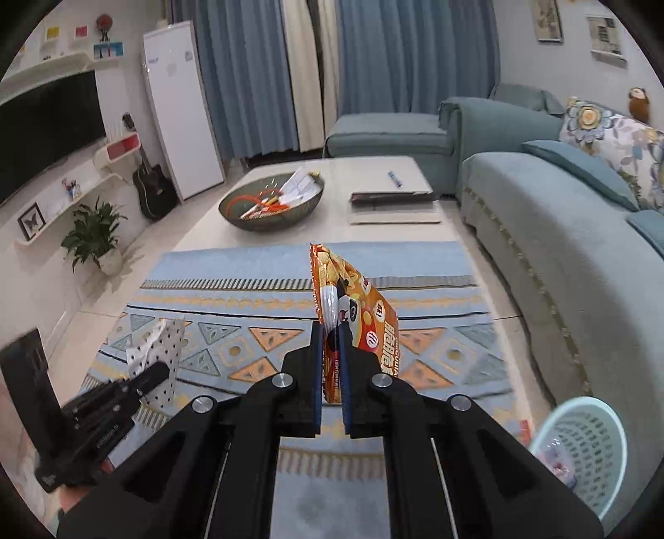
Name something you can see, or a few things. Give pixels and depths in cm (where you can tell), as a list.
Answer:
- low white table (374, 195): 58.5 cm
- teal sofa (552, 232)
- pale mesh trash basket (581, 448)
- rug (249, 307): 41.3 cm
- potted plant (96, 236)
- orange snack bag (353, 307): 15.4 cm

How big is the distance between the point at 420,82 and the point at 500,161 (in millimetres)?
1522

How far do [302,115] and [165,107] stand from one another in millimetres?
1268

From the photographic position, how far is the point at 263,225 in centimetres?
54.0

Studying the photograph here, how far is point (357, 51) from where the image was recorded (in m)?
1.626

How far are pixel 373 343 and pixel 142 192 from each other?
7.849 ft

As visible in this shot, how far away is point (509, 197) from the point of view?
2.445 feet

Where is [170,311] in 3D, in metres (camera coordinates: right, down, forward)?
(-0.315, 0.083, 0.423)

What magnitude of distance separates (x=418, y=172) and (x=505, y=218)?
38.4 centimetres

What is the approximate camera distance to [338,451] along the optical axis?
0.745 feet

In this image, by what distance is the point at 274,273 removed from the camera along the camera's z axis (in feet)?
1.561

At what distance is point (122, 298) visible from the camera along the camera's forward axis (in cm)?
111.9

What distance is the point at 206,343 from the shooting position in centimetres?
35.9

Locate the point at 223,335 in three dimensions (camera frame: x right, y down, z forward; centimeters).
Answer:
(-17.3, 10.5, 37.1)

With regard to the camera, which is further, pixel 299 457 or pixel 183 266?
pixel 183 266

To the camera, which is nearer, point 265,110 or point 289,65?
point 289,65

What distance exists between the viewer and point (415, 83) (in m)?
1.752

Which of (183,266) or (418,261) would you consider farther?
(183,266)
